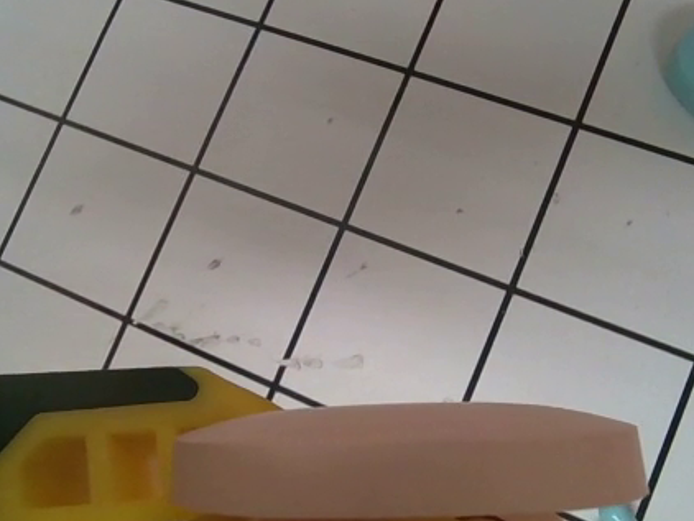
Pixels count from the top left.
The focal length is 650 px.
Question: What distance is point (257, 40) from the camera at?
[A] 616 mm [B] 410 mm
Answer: B

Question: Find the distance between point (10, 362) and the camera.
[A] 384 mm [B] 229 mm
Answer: A

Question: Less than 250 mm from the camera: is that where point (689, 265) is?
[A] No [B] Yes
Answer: A

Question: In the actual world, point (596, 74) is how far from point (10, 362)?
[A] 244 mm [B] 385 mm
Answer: B

